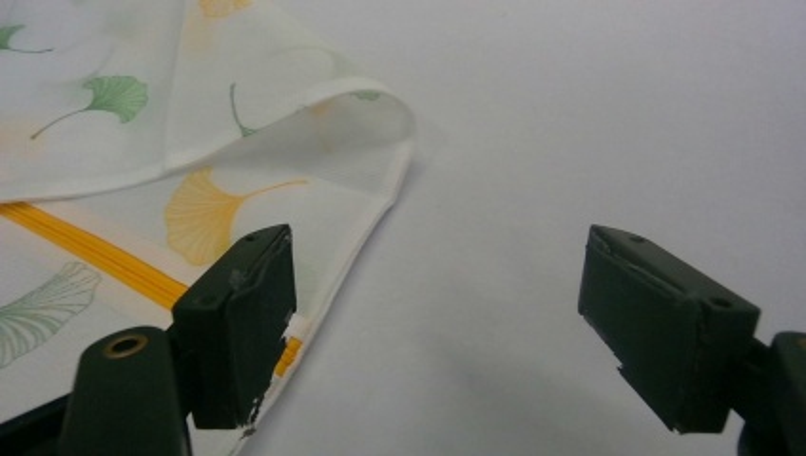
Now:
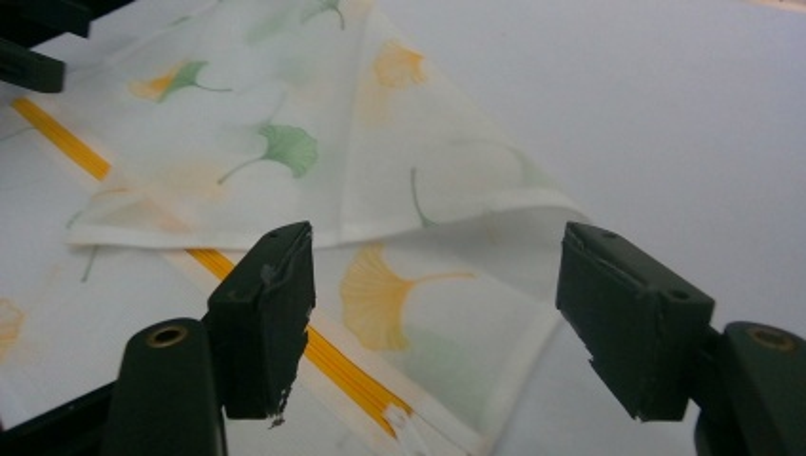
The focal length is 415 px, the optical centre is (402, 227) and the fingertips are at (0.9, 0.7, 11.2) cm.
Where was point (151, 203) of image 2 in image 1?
out of view
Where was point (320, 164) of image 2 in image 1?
[149, 105]
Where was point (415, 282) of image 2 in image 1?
[246, 196]
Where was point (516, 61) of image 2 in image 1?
out of view
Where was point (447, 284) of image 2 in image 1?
[278, 192]
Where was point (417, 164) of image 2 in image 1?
[236, 80]
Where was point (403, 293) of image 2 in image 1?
[234, 208]
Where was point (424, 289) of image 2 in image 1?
[256, 202]
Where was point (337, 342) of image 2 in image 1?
[160, 264]
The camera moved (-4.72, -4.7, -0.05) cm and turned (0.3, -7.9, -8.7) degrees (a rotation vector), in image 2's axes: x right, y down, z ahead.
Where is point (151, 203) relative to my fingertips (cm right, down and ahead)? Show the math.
Same point in image 1: out of view, so can't triangulate
Depth by eye ~ 24.0 cm
Right of the camera = (x - centre x) * depth / focal length = (151 - 402) * 24.0 / 415 = -14.5 cm
Down from the camera = (y - centre y) * depth / focal length = (203 - 227) * 24.0 / 415 = -1.4 cm
Offset = (right, down, depth) - fingertips = (-14.5, -1.4, 24.0) - (0.9, 0.7, 11.2) = (-15.4, -2.1, 12.8) cm
Is that point where the fingertips would close? no
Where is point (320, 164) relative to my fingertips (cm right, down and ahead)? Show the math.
Same point in image 1: (149, 105)
Lens distortion: small
Corrected for the turn = (149, 105) rotated by (-0.3, 7.9, 8.7) degrees = (241, 85)
Parallax in x = 241 - 320 = -79 px
Pixels from centre = 241 - 402 = -161 px
Depth = (focal length * move right - pixels from centre * move ahead) / parallax = (415 * (-4.72) - (-161) * (-0.05)) / (-79) = (-1958.8 - 8.05) / (-79) = -1966.85 / (-79) = 24.9 cm
Right of the camera = (x - centre x) * depth / focal length = (320 - 402) * 24.9 / 415 = -4.9 cm
Down from the camera = (y - centre y) * depth / focal length = (164 - 227) * 24.9 / 415 = -3.8 cm
Offset = (right, down, depth) - fingertips = (-4.9, -3.8, 24.9) - (0.9, 0.7, 11.2) = (-5.8, -4.5, 13.7) cm
Is that point where the fingertips would close? no
